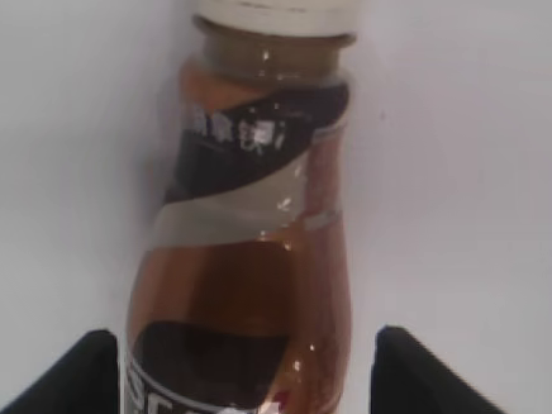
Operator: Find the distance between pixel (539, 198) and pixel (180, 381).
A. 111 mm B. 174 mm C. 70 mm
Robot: A
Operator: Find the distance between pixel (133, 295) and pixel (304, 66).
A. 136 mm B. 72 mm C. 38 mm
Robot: B
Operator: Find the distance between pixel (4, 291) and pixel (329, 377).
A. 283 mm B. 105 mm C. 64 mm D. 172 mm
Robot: B
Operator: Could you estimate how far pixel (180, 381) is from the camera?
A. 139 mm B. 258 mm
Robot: A
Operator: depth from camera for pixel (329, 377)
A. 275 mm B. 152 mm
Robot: B
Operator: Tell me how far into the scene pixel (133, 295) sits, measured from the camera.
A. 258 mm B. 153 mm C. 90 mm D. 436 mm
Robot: B
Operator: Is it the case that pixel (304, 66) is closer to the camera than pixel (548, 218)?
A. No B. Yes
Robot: B
